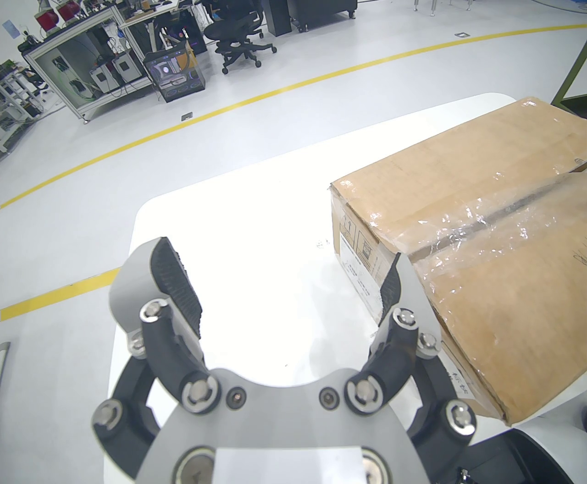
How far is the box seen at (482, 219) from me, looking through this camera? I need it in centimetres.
About 18.1 centimetres from the camera.

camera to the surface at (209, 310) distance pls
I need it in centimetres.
Around 37.2 centimetres.

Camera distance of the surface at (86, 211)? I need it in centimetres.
It's about 160.1 centimetres away.

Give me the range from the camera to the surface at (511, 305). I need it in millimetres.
Approximately 148 millimetres.

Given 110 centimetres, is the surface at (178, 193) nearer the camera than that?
Yes.

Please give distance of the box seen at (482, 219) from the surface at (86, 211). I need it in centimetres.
Roughly 222.2 centimetres.

